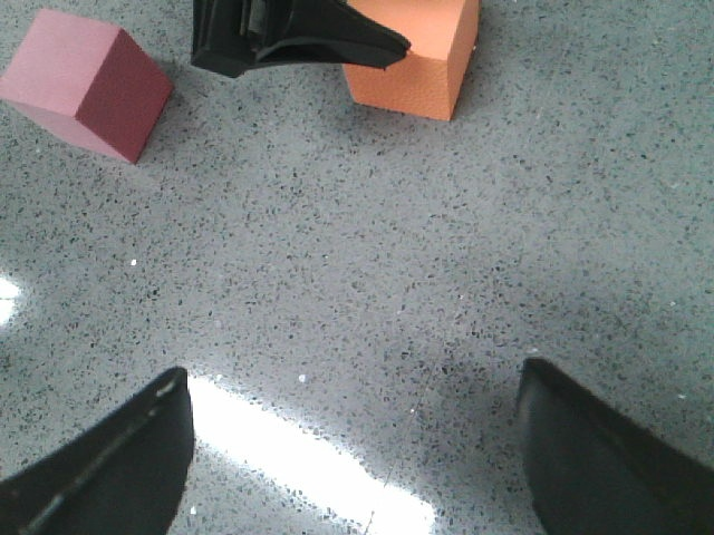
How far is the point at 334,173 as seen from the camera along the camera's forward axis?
0.33 metres

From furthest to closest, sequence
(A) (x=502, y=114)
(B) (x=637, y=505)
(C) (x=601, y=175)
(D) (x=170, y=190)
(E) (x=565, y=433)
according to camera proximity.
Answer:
1. (D) (x=170, y=190)
2. (A) (x=502, y=114)
3. (C) (x=601, y=175)
4. (E) (x=565, y=433)
5. (B) (x=637, y=505)

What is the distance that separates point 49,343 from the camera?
0.33 metres

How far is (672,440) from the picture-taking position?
0.26 m

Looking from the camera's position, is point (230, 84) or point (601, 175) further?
point (230, 84)

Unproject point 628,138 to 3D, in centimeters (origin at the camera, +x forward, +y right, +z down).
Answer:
(30.0, 14.9, -6.3)

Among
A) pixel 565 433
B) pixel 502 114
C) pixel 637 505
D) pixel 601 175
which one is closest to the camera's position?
pixel 637 505

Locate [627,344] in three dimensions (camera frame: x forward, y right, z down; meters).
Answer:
(0.272, 0.134, 0.044)

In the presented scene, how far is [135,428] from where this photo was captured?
88 millimetres

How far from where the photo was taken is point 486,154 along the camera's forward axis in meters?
0.31

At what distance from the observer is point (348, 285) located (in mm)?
305

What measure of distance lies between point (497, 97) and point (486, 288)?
114 mm

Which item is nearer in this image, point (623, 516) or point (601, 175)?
point (623, 516)

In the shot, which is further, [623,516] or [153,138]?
[153,138]

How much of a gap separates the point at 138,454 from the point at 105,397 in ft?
0.82

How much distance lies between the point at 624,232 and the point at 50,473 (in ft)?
0.93

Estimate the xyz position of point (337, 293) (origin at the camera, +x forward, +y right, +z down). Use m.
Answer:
(0.305, -0.009, 0.022)

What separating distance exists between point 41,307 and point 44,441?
79mm

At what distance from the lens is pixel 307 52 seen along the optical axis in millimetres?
251

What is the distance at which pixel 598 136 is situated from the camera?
30.4 cm

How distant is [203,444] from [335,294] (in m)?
0.11

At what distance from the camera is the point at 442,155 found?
1.041ft

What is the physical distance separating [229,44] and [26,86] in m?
0.15
